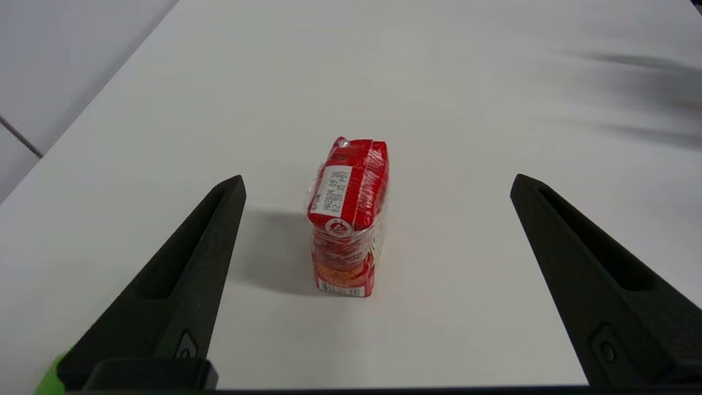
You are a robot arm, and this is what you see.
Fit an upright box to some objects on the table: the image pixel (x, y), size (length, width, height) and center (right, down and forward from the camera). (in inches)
1. red snack package: [345, 208], [2.0, 1.3, 3.4], [0.0, 0.7, 7.4] in

